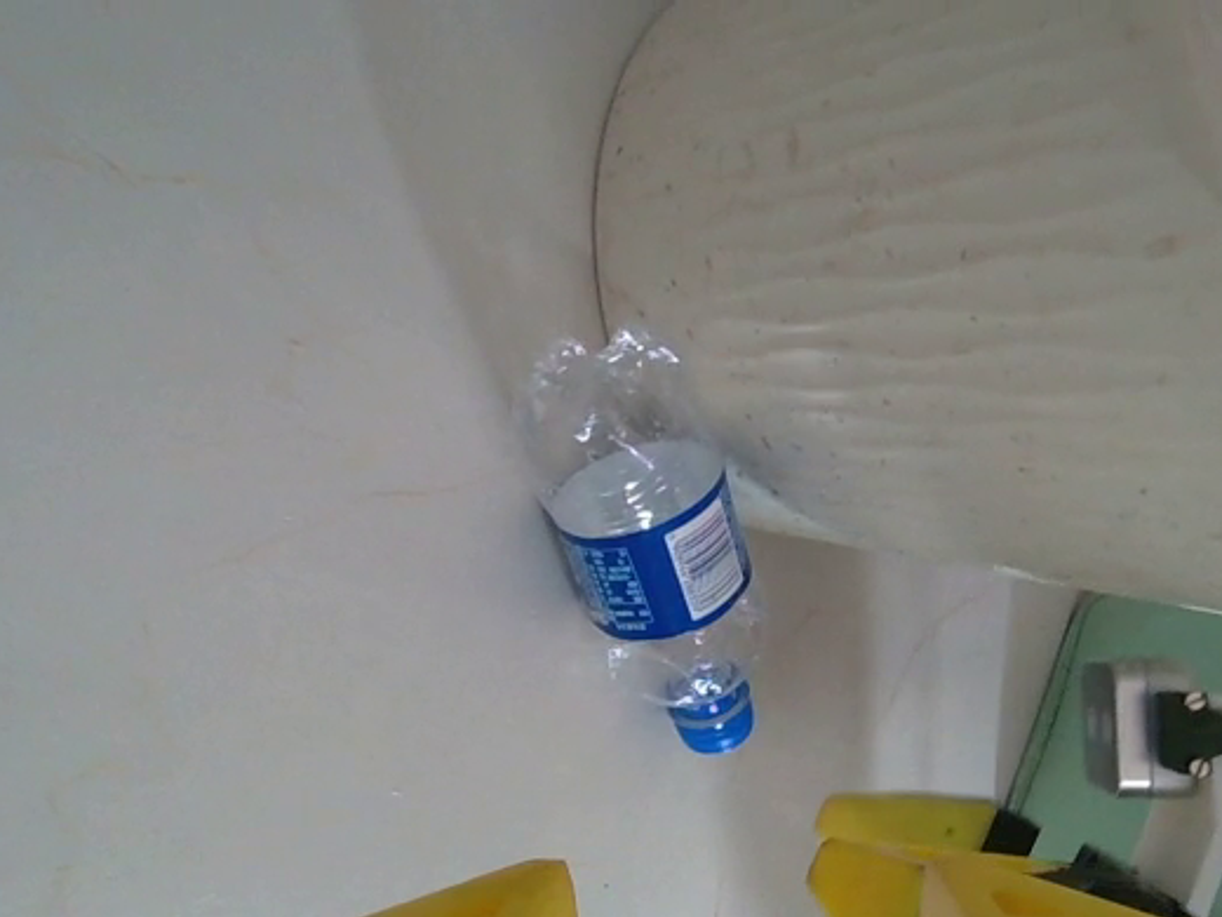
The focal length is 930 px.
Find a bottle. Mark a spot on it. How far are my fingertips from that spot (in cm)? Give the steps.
Where the fingertips would meet: at (747, 907), depth ≈ 9.4 cm
Bottle: at (628, 469), depth ≈ 28.6 cm
Forward = object depth - fingertip depth = 28.6 - 9.4 = 19.2 cm
Right of the fingertips ≈ -3.3 cm
Down from the fingertips ≈ -6.4 cm
Straight-line distance = sqrt(forward^2 + right^2 + down^2) = sqrt(19.2^2 + (-3.3)^2 + (-6.4)^2) = 20.5 cm
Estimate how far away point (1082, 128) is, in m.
0.198
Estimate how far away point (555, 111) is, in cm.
29.2
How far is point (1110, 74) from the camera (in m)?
0.191
